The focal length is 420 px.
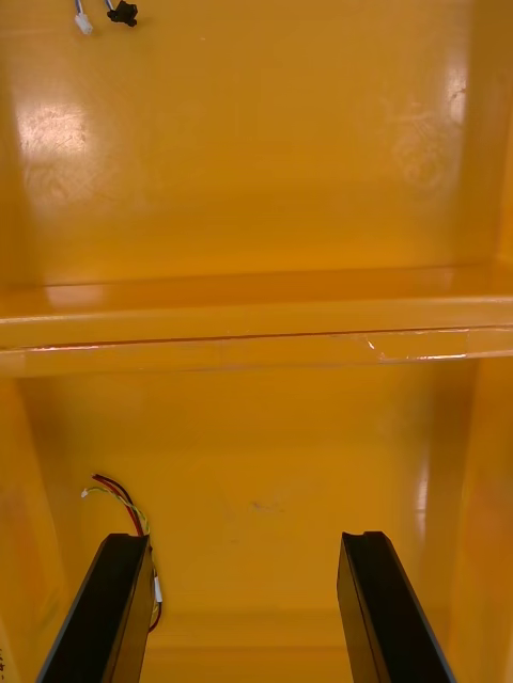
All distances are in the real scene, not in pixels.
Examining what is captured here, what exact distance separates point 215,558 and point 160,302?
8.49 inches

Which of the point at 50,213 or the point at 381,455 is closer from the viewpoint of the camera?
the point at 50,213

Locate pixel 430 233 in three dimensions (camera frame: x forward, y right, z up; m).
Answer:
(0.246, 0.107, 0.063)

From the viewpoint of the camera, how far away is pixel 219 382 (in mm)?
278

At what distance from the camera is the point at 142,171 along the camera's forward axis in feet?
0.784

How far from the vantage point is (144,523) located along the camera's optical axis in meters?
0.311

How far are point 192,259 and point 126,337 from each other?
74 millimetres

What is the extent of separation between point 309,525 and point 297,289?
186 millimetres

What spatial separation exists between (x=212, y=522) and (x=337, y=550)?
0.096 metres

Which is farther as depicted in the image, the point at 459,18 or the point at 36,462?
the point at 36,462

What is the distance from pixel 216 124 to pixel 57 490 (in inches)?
10.58

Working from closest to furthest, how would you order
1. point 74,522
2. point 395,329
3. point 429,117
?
point 395,329 → point 429,117 → point 74,522

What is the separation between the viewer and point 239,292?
21.9cm

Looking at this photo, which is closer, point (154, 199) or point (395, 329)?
point (395, 329)

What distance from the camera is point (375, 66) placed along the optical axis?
0.221 m

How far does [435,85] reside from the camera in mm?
223

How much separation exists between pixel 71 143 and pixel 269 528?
28.6cm

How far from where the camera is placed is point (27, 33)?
22.0 cm

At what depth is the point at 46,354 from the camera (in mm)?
206

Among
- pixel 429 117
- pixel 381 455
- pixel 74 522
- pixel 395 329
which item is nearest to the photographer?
pixel 395 329

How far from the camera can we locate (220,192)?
0.793ft

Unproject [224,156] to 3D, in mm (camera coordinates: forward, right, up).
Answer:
(236, -13, 104)

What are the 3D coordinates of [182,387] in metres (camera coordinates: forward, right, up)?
(0.279, -0.043, -0.031)
